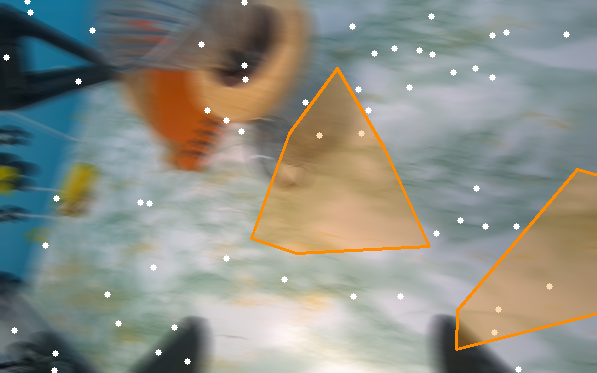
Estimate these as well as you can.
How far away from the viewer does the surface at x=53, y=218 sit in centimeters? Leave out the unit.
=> 54.9
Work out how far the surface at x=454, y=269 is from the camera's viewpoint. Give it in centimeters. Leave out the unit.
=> 18.5
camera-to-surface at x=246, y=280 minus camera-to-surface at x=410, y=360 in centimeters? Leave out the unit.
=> 9.2
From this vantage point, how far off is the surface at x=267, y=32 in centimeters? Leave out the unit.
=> 17.6
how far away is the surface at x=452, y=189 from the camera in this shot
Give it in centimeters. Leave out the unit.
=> 19.5
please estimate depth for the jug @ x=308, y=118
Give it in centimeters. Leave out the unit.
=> 20.9
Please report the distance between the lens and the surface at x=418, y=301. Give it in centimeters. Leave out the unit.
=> 19.4
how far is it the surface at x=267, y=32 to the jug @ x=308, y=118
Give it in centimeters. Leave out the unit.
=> 6.4
